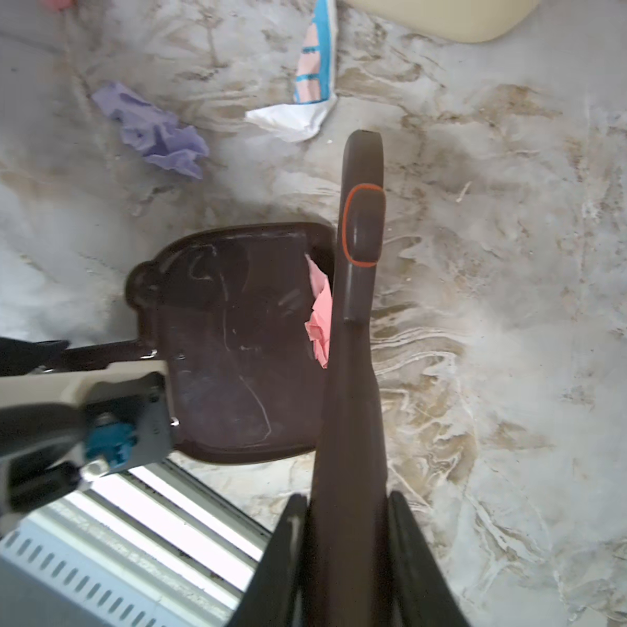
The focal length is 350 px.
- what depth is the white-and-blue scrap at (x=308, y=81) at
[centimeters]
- 24.5 centimeters
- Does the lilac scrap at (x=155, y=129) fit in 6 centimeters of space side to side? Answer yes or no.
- Yes
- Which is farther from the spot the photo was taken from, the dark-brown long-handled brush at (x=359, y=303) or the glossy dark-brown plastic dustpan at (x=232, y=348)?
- The glossy dark-brown plastic dustpan
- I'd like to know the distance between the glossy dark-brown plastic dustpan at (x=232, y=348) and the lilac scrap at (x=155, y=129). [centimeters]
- 15.3 centimeters
